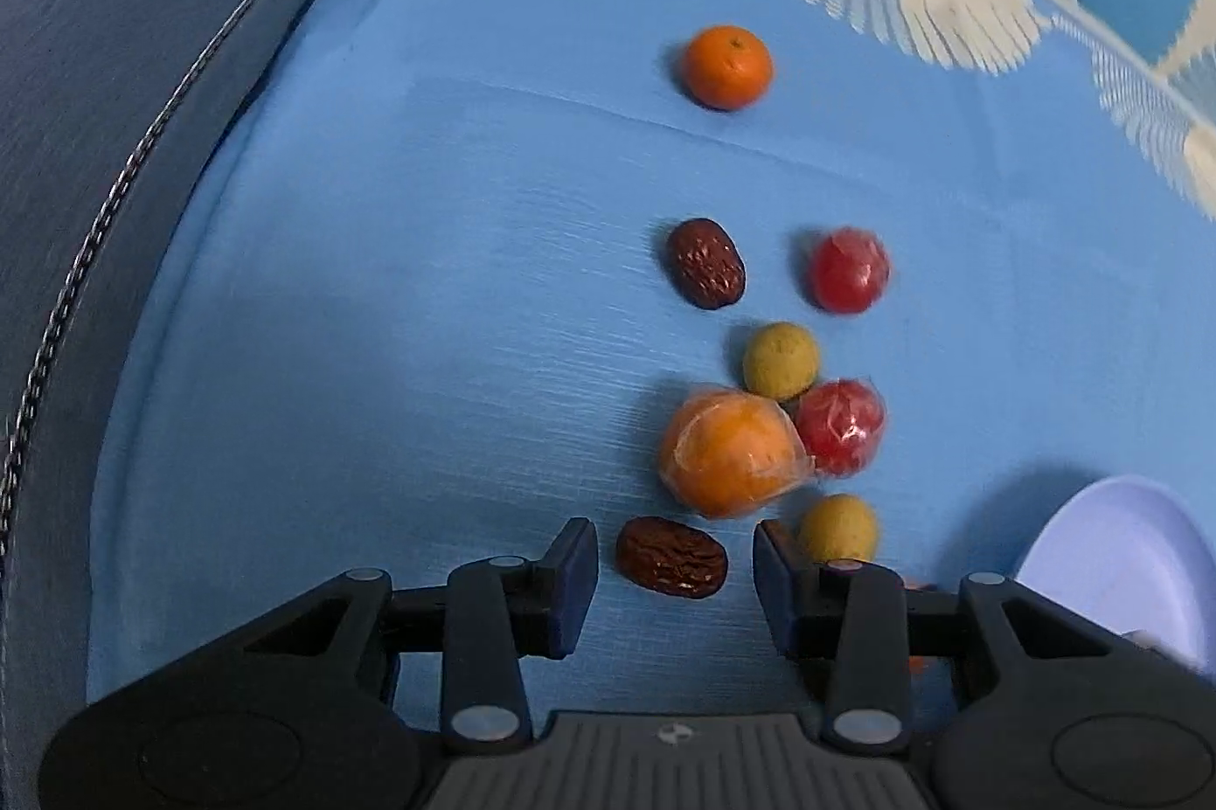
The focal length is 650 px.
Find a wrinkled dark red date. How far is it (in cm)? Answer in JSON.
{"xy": [663, 556], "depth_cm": 18.3}
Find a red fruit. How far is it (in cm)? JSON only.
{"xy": [852, 259], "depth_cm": 23.3}
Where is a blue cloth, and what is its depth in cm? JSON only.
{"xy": [415, 342], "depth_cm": 19.5}
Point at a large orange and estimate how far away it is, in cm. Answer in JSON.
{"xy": [726, 66], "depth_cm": 24.5}
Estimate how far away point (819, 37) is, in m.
0.30
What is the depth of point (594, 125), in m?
0.24
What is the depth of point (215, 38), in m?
0.17
